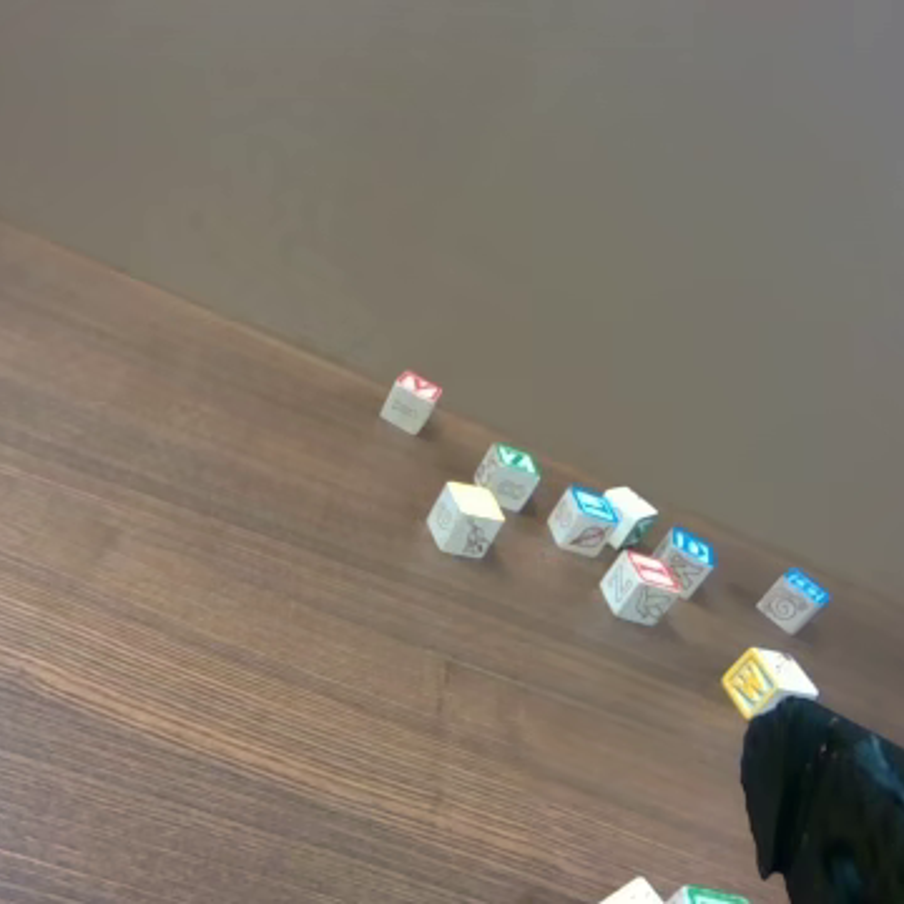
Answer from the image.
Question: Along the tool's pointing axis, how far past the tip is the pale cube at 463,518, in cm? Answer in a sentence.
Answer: To be level with the pale cube at 463,518, the gripper must still advance 32.6 centimetres.

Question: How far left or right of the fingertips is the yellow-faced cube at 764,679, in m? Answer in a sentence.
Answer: The side-to-side move that centers the gripper on the yellow-faced cube at 764,679 is 0.216 metres to the right.

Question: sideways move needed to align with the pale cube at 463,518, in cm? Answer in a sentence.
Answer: The side-to-side move that centers the gripper on the pale cube at 463,518 is 5.1 centimetres to the right.

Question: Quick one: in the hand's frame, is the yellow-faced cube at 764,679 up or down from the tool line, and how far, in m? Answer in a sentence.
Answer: For the arm to point straight at the yellow-faced cube at 764,679, its up/down shift in the tool frame is 0.235 metres down.

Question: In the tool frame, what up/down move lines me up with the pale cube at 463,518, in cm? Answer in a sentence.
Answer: The up/down offset of the pale cube at 463,518 from the tool axis, in gripper coordinates, is 16.2 centimetres down.

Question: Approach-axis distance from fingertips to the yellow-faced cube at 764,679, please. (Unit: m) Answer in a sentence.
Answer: The yellow-faced cube at 764,679 lies ahead of the gripper tips, along the gripper axis, by 0.276 metres.

